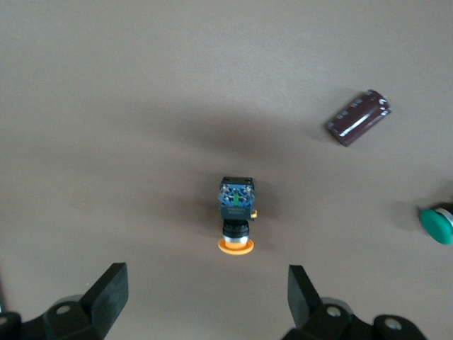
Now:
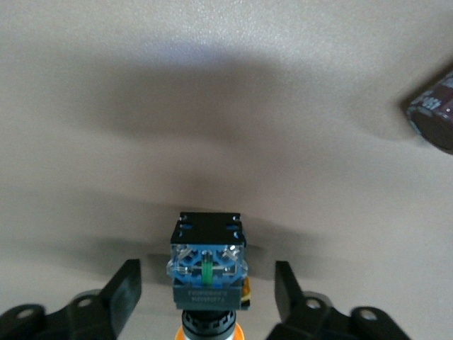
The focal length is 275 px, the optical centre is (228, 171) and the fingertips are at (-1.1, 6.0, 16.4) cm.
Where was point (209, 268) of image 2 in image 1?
[237, 197]
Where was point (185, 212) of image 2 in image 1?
[226, 176]
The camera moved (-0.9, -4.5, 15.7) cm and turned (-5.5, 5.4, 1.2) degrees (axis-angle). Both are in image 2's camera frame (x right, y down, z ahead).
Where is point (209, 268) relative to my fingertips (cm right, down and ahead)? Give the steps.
Match in image 1: (237, 197)
Lens distortion: small
Without the rotation = (237, 197) rotated by (5.5, -5.4, -1.2) degrees = (211, 171)
Disparity in y = 171 - 268 = -97 px
Pixels from centre = 171 - 171 = 0 px
Depth = (focal length * move down - pixels from centre * move ahead) / disparity = (275 * (-4.5) - 0 * 15.7) / (-97) = (-1237.5 - 0) / (-97) = -1237.5 / (-97) = 12.8 cm
Right of the camera = (x - centre x) * depth / focal length = (209 - 228) * 12.8 / 275 = -0.9 cm
Down from the camera = (y - centre y) * depth / focal length = (268 - 171) * 12.8 / 275 = 4.5 cm
From the fingertips = (right, down, depth) - fingertips = (-0.9, 4.5, 12.8) - (-1.1, 6.0, 16.4) = (0.2, -1.5, -3.6) cm
Between the fingers? no
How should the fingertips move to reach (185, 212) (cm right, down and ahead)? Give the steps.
Match in image 1: (226, 176)
Lens distortion: small
Without the rotation = (226, 176) rotated by (5.5, -5.4, -1.2) degrees = (200, 150)
Disparity in y = 150 - 212 = -62 px
Pixels from centre = 150 - 171 = -21 px
Depth = (focal length * move down - pixels from centre * move ahead) / disparity = (275 * (-4.5) - (-21) * 15.7) / (-62) = (-1237.5 - (-329.7)) / (-62) = -907.8 / (-62) = 14.6 cm
Right of the camera = (x - centre x) * depth / focal length = (185 - 228) * 14.6 / 275 = -2.3 cm
Down from the camera = (y - centre y) * depth / focal length = (212 - 171) * 14.6 / 275 = 2.2 cm
From the fingertips = (right, down, depth) - fingertips = (-2.3, 2.2, 14.6) - (-1.1, 6.0, 16.4) = (-1.2, -3.8, -1.8) cm
Between the fingers? no
